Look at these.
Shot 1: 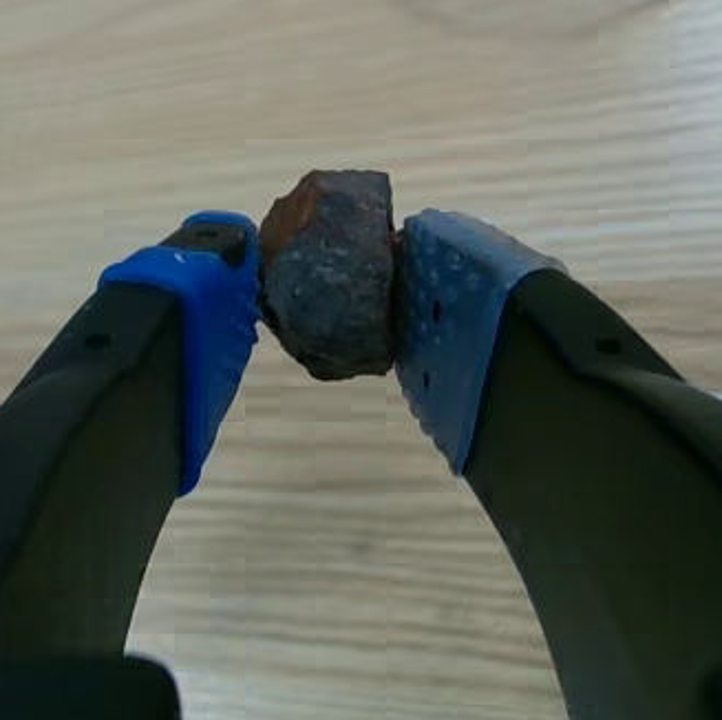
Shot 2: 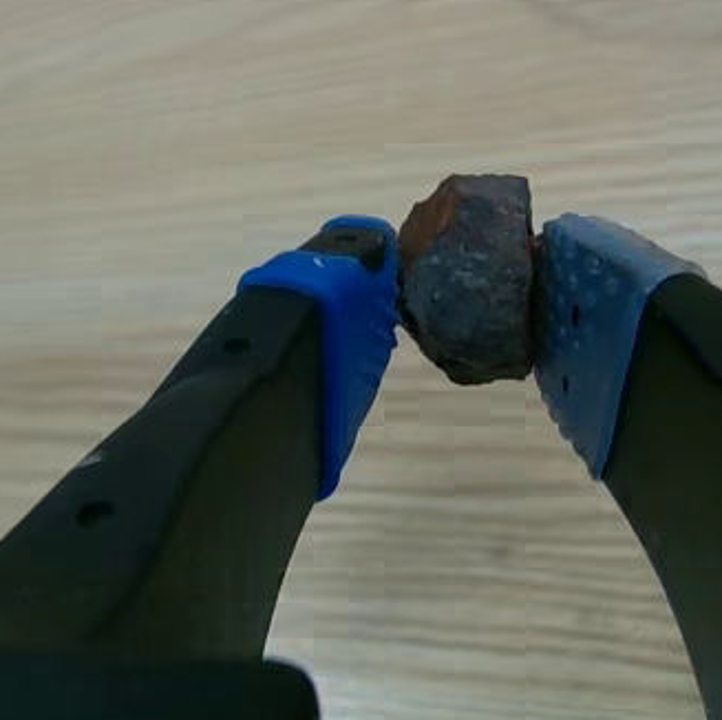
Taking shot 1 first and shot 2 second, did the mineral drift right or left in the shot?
right

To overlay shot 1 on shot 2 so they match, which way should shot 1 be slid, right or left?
right

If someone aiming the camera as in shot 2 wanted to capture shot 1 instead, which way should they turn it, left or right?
right

